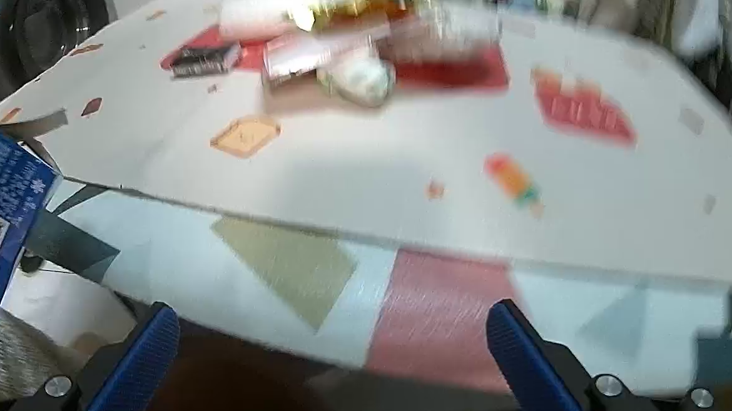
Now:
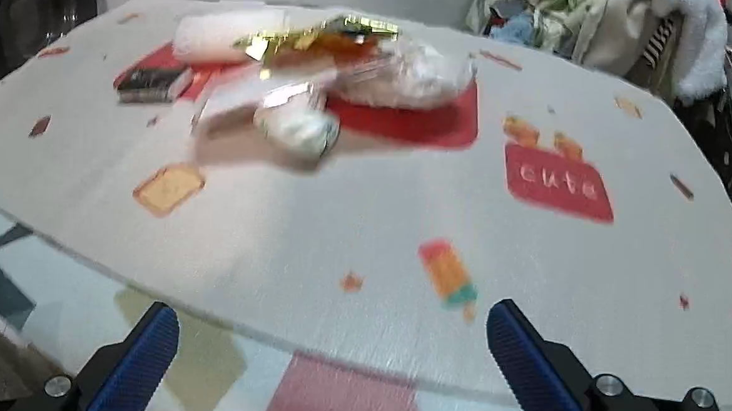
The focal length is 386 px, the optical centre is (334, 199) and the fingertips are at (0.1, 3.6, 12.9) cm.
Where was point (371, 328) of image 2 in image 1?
[460, 224]
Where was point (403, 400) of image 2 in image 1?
[501, 278]
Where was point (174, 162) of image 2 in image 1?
[244, 116]
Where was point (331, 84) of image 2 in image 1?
[383, 40]
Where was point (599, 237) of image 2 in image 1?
[628, 156]
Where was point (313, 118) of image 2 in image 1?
[375, 67]
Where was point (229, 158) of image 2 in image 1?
[297, 109]
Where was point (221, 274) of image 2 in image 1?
[316, 195]
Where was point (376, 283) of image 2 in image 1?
[456, 190]
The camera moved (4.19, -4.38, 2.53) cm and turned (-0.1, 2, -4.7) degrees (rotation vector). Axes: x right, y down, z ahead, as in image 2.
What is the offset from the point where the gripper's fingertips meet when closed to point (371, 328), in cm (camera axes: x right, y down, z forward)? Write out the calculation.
Match in image 1: (460, 224)
Lens distortion: small
Without the rotation = (460, 224) rotated by (0.1, -2, 4.7) degrees = (443, 233)
Parallax in y = 233 - 328 = -95 px
Pixels from centre = 233 - 199 = 34 px
Depth = (focal length * move down - pixels from centre * move ahead) / parallax = (386 * (-4.38) - 34 * 2.53) / (-95) = (-1690.68 - 86.02) / (-95) = -1776.7 / (-95) = 18.7 cm
Right of the camera ~ 1.9 cm
Down from the camera ~ 6.6 cm
Offset = (right, down, depth) - fingertips = (1.9, 6.6, 18.7) - (0.1, 3.6, 12.9) = (1.8, 3.0, 5.8) cm
Would the fingertips close on that exact spot? no
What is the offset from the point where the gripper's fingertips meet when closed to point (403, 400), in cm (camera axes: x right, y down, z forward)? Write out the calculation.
Match in image 1: (501, 278)
Lens distortion: too large to triangulate
Depth by eye ~ 15.3 cm
Right of the camera ~ 3.1 cm
Down from the camera ~ 9.0 cm
Offset = (right, down, depth) - fingertips = (3.1, 9.0, 15.3) - (0.1, 3.6, 12.9) = (3.0, 5.4, 2.4) cm
Would the fingertips close on that exact spot? no
